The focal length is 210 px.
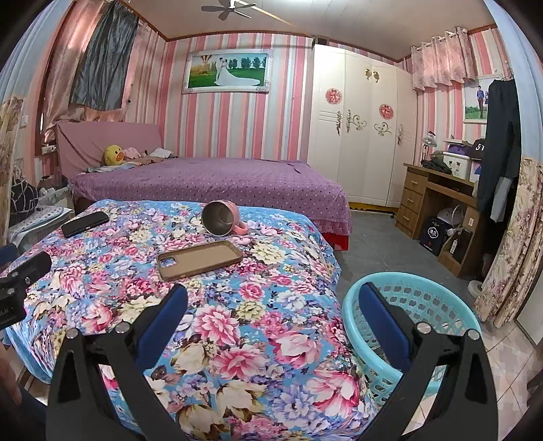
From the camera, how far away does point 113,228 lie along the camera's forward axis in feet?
1.390

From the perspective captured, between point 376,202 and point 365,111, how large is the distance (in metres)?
1.226

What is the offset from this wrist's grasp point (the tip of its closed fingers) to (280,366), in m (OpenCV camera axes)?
(0.008, 0.111, 0.050)

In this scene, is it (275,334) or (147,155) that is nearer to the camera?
(275,334)

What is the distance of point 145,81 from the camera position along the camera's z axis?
208.4 cm

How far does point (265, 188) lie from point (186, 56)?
301.9 cm

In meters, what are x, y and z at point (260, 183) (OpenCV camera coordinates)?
(-0.064, -0.217, 1.145)

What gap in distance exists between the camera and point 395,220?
7.703 ft

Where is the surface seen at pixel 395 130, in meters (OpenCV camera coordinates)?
(1.649, -1.239, 2.252)

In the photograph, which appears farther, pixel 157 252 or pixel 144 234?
pixel 144 234

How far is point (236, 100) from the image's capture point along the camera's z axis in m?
2.665

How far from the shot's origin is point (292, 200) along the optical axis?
3.758ft

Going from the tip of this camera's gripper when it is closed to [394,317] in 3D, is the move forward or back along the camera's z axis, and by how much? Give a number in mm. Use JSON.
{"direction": "back", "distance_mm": 56}

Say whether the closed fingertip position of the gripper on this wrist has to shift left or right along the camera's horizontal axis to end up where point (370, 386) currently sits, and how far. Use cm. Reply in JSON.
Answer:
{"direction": "right", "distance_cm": 10.7}

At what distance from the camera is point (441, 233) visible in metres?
1.437

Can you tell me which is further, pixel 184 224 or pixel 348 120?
pixel 348 120

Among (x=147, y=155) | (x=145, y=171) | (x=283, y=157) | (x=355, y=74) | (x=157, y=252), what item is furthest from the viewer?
(x=283, y=157)

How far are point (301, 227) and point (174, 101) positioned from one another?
3241 millimetres

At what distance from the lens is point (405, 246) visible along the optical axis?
64.35 inches

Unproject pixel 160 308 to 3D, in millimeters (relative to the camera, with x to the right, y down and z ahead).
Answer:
(-51, 39, 79)

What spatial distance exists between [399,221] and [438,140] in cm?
121.2

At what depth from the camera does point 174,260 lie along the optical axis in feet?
1.131

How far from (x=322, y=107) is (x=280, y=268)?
2415 mm

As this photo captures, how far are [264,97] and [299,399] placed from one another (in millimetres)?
3214

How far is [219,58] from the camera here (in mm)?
2380

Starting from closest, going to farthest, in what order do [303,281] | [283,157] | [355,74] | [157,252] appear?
[303,281] < [157,252] < [355,74] < [283,157]

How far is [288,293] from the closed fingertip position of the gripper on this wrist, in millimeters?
173
